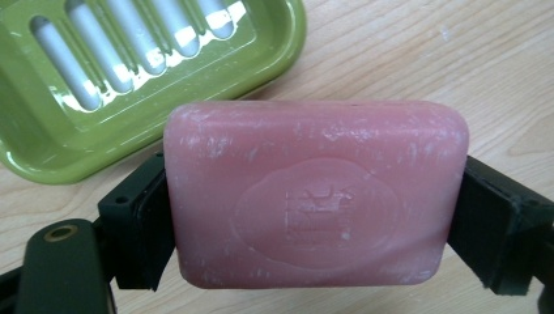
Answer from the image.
Looking through the camera, the pink soap bar at (316, 192) is about 6.8 centimetres away.
Relative to the camera, point (471, 17) sits at a depth of 14.1 centimetres.
From where the picture was taken, point (55, 94) is about 12.7 centimetres away.
From the lens, point (247, 45) is about 12.8 centimetres away.
In the real scene, the pink soap bar at (316, 192) and point (247, 45) are separated by 8.7 centimetres, point to point.
